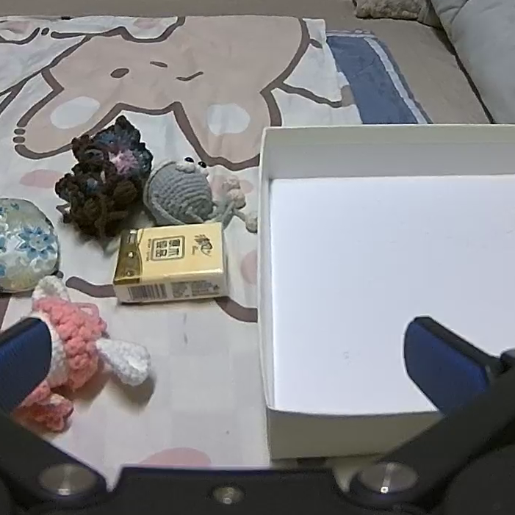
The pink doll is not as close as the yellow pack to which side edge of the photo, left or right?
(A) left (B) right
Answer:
B
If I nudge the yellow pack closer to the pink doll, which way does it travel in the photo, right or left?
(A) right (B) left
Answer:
B
